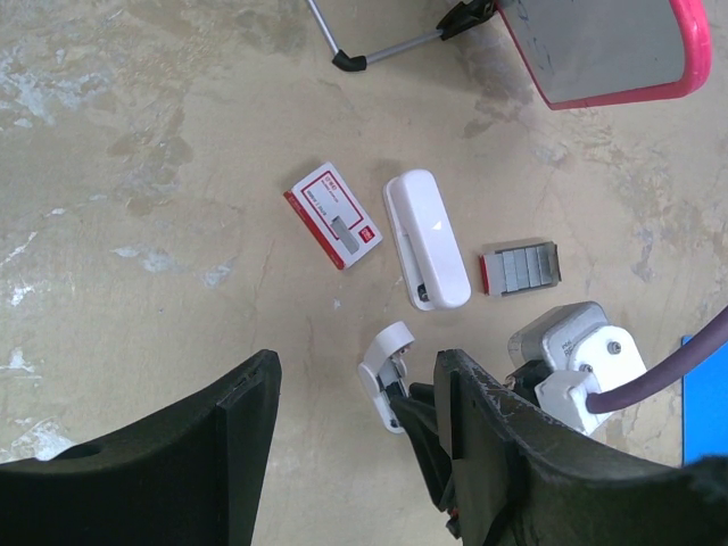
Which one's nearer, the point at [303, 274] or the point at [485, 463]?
The point at [485, 463]
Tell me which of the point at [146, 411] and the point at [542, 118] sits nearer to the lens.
The point at [146, 411]
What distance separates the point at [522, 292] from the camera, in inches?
16.7 in
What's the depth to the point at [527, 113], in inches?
17.4 in
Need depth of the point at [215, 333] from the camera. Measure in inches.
12.9 in
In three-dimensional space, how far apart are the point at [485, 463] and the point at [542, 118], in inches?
16.8 in
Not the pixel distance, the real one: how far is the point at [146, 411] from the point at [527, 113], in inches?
15.4 in
